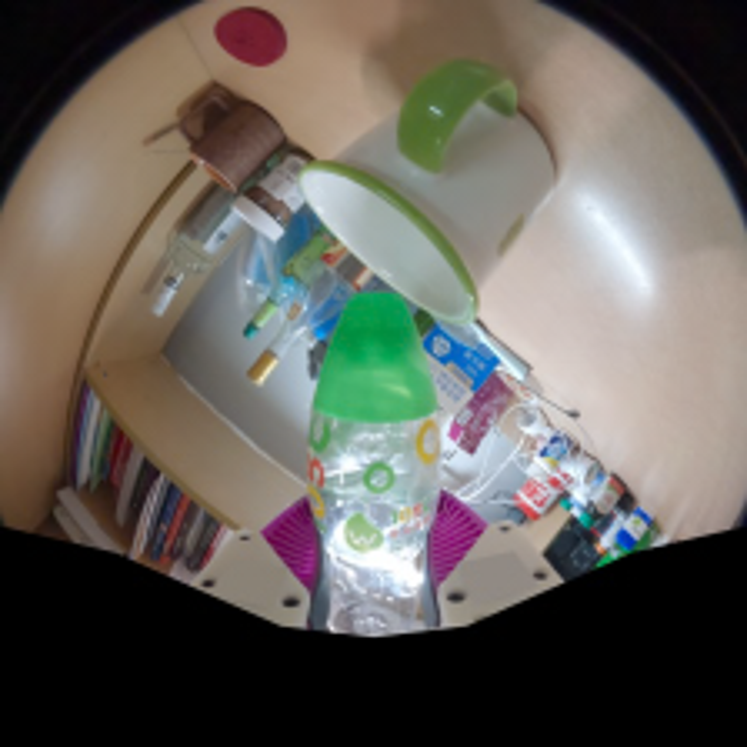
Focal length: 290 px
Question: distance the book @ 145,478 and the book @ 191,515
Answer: ~0.101 m

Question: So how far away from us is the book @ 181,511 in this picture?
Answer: ~0.350 m

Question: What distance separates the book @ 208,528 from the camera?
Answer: ~0.382 m

